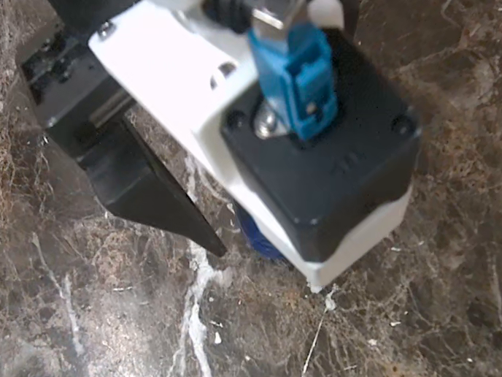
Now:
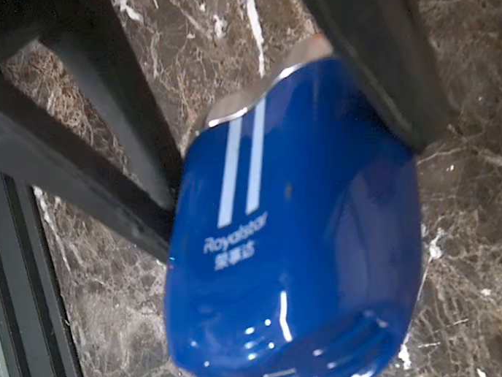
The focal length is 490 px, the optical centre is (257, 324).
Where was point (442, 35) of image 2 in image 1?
hidden
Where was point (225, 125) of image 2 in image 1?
moved
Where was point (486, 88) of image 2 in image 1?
hidden
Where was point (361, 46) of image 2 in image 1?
moved
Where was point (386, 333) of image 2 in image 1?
moved
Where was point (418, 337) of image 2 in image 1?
out of view
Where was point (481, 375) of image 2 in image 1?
out of view
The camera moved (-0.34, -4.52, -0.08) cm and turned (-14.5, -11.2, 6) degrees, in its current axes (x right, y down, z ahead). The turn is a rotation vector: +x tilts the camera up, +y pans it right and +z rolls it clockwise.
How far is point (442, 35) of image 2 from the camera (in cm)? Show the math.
Same point in image 1: hidden, so can't triangulate
Depth ≈ 22.8 cm
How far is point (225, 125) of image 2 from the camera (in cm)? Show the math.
Same point in image 1: it moved, so can't triangulate
Depth ≈ 10.7 cm
